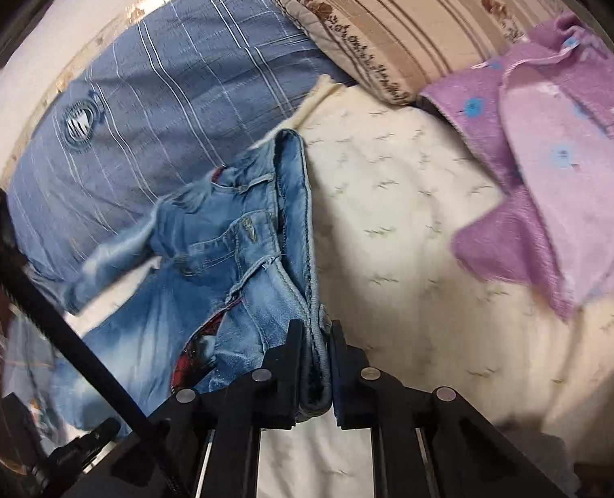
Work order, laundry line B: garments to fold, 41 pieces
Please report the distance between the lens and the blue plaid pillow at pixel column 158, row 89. 31.1 cm
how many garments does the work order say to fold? 41 pieces
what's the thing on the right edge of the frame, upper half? It's a piece of purple and pink fabric with blue spots, maybe a garment or small blanket.
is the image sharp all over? No, the middle is fairly clear but the purple cloth and the edges look a bit soft.
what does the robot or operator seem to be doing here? Picking up or folding denim clothing
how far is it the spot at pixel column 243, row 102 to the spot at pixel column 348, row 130 18.4 cm
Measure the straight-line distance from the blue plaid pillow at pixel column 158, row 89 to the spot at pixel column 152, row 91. 1.3 cm
